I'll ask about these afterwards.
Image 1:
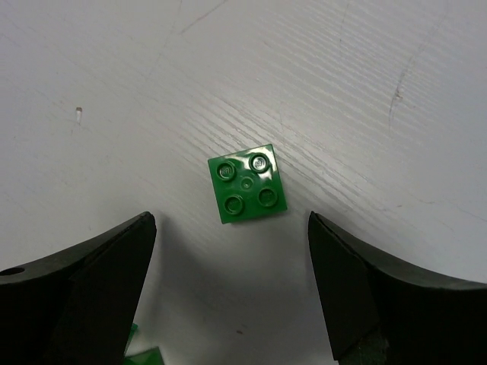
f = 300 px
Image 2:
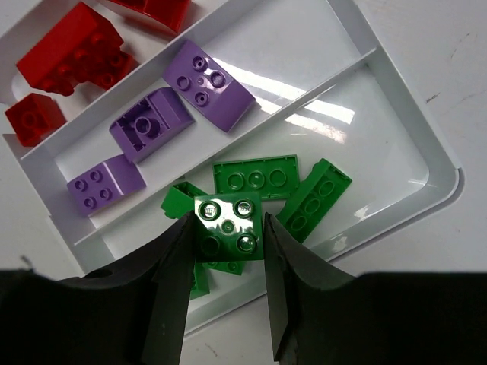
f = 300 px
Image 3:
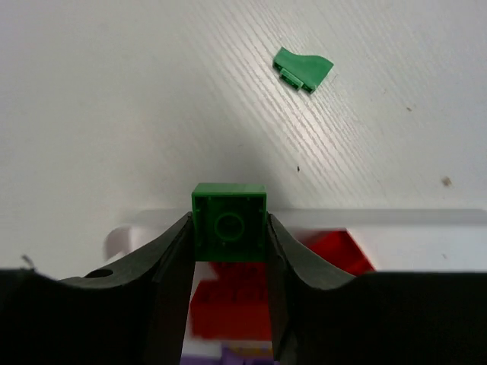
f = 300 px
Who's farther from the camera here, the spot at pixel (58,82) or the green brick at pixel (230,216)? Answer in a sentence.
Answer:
It would be the spot at pixel (58,82).
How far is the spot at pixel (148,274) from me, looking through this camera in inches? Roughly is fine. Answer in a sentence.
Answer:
The depth is 3 inches.
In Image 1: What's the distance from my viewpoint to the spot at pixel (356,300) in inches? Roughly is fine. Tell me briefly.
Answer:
Approximately 3 inches.
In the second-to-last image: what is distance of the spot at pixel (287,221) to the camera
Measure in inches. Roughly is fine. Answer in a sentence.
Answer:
It's 9 inches away.
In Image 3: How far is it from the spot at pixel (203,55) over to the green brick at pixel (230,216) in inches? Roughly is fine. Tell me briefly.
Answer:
Estimated: 5 inches.
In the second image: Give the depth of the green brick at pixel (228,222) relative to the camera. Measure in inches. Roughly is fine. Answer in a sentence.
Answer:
The depth is 5 inches.
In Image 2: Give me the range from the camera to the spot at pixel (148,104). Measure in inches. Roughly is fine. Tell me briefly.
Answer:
Maybe 9 inches.
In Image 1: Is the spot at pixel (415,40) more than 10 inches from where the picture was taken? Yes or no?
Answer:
No.
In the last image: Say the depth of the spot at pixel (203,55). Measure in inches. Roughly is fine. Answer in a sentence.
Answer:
It's roughly 8 inches from the lens.
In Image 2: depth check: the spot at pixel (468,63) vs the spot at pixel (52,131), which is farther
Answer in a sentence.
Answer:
The spot at pixel (52,131) is further.
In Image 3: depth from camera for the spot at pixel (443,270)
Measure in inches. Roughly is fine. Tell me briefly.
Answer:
Depth: 8 inches.
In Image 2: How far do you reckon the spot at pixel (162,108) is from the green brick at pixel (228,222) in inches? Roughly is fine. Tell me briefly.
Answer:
About 5 inches apart.
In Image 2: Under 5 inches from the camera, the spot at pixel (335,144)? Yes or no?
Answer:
No.
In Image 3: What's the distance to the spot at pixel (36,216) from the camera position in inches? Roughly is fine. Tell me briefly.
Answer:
Around 9 inches.
